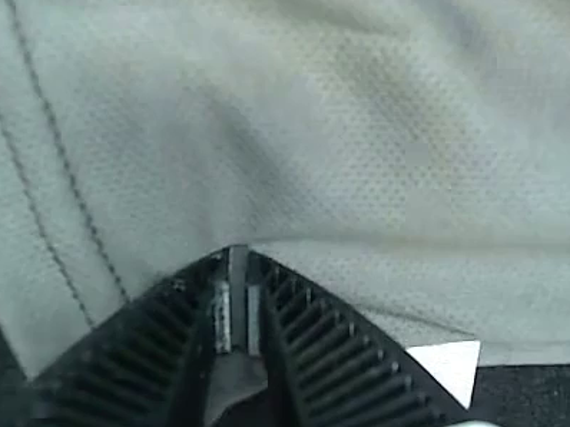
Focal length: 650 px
real distance the shirt at (328,109) to the spot at pixel (370,116) ... 0.4 in
viewer distance to the shirt at (328,109) ... 5.5 in
the spot at pixel (79,202) z-depth ... 5.3 in
the spot at pixel (370,116) depth value ... 5.6 in
the spot at pixel (79,202) ↔ the spot at pixel (68,122) distance ... 0.7 in
